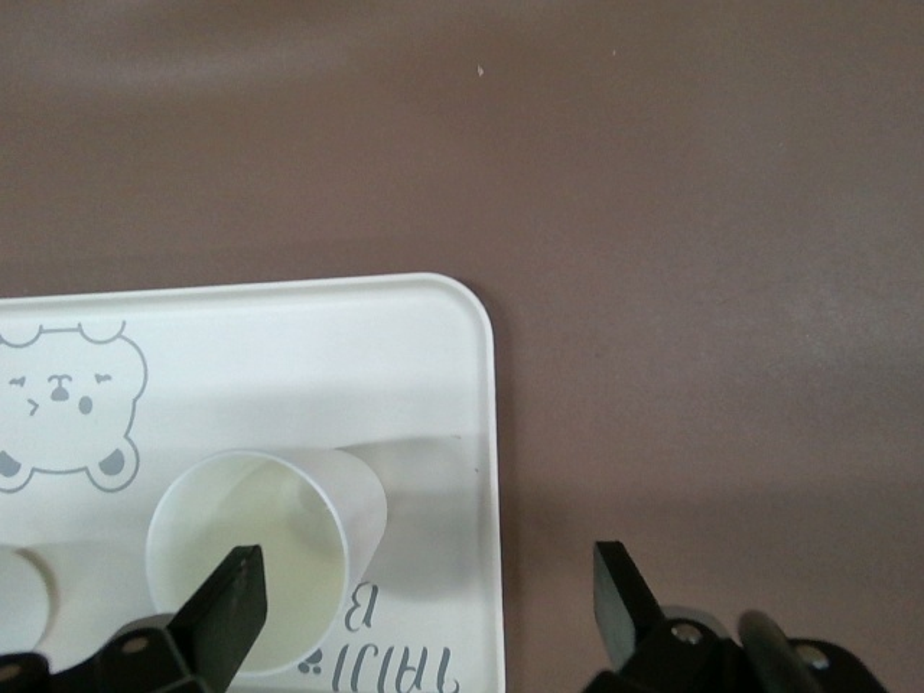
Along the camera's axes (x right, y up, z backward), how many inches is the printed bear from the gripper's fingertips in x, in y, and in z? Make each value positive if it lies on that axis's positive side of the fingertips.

(-8.0, 1.5, -5.4)

